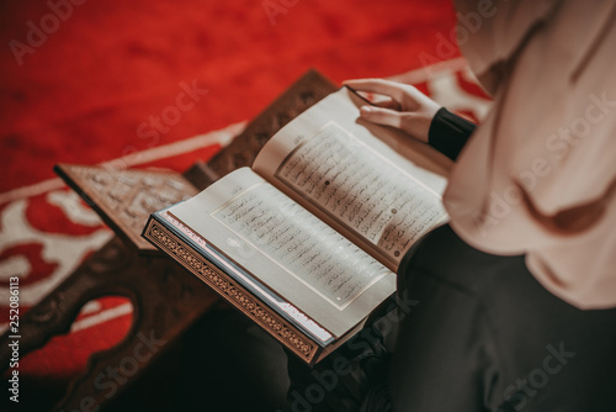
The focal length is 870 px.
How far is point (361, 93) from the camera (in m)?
1.078
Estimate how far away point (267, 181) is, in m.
1.005
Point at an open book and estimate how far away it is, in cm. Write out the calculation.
Position in the image: (311, 226)
Endpoints: (207, 283), (441, 159)
Apparent size = sqrt((441 - 207)**2 + (283 - 159)**2) = 265 px
Physical size ~ 29.0 cm
Depth = focal length * physical size / apparent size = 870 * 29.0 / 265 = 95.2 cm
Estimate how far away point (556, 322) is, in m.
0.760
